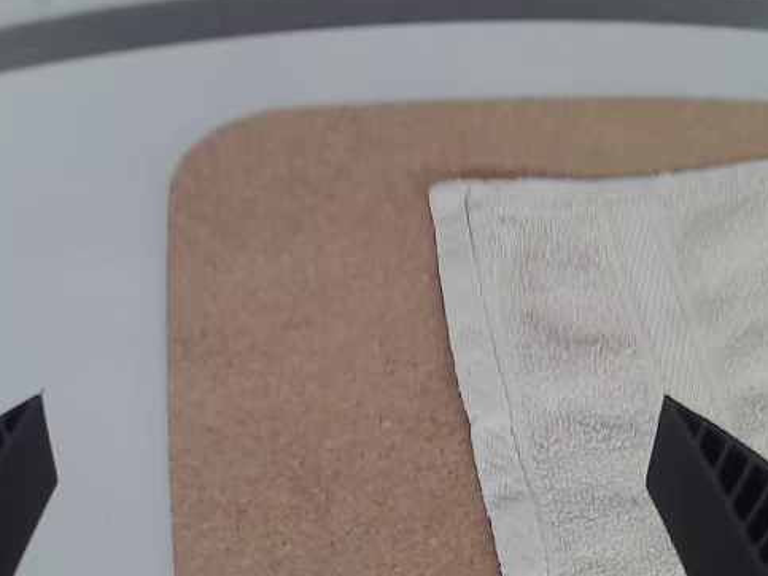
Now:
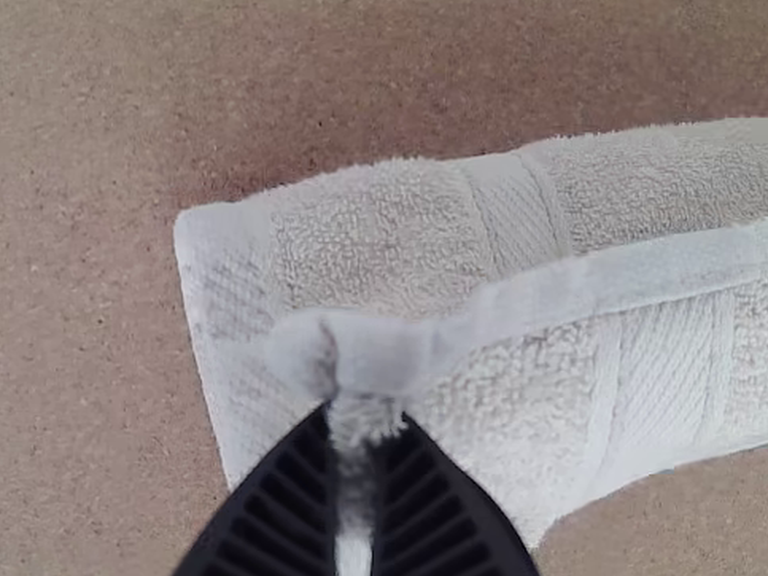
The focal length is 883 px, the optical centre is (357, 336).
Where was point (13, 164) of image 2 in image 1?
[362, 338]
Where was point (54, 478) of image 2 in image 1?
out of view
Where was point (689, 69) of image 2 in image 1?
out of view
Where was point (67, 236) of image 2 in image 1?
[417, 402]
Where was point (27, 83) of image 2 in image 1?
[370, 271]
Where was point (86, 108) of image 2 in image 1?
[428, 298]
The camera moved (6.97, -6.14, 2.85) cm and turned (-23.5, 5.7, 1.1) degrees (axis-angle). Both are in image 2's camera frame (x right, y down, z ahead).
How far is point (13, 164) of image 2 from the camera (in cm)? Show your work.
Same point in image 1: (362, 338)
Lens distortion: too large to triangulate
Depth ≈ 22.4 cm
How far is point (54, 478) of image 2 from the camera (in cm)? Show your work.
Same point in image 1: out of view, so can't triangulate
Depth ≈ 22.3 cm
